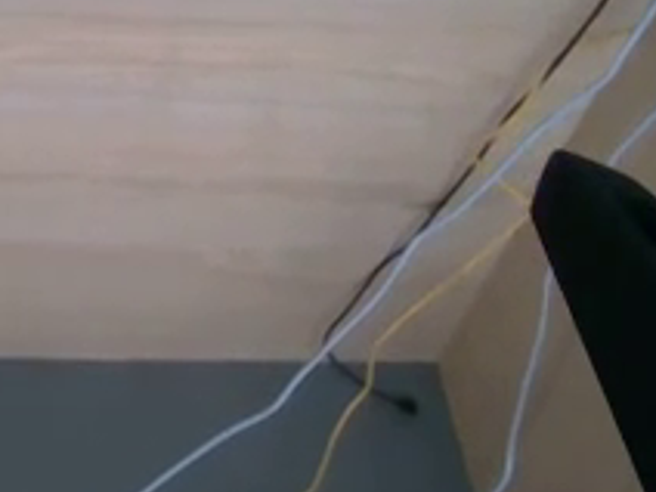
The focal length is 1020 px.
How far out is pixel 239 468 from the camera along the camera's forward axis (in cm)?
117.4

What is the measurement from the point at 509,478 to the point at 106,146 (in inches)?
22.06

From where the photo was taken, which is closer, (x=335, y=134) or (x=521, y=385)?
(x=335, y=134)

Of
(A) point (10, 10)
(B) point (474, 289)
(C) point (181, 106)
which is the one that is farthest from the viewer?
(B) point (474, 289)

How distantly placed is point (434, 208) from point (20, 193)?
422 millimetres

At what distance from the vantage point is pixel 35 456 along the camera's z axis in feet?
3.64

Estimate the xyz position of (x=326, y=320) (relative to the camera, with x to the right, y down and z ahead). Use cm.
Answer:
(-0.5, 8.7, 123.0)

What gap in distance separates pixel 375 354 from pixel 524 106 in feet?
1.30

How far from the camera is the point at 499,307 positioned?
1192mm

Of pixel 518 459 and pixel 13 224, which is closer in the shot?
pixel 13 224

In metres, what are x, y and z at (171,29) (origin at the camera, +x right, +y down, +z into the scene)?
(-0.131, -0.183, 0.871)

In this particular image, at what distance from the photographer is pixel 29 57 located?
2.814 feet

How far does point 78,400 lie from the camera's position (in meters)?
1.17

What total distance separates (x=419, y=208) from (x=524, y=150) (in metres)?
0.12

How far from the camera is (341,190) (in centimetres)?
106.6

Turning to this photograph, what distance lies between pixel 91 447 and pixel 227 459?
0.15 meters

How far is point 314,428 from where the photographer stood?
1230 millimetres

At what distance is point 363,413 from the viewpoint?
49.67 inches

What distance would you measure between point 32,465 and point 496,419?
506 mm

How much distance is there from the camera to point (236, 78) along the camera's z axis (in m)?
0.93

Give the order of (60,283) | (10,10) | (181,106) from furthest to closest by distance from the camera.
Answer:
(60,283), (181,106), (10,10)

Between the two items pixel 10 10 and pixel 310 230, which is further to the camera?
pixel 310 230

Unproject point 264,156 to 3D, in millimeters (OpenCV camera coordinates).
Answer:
(-62, -85, 1009)
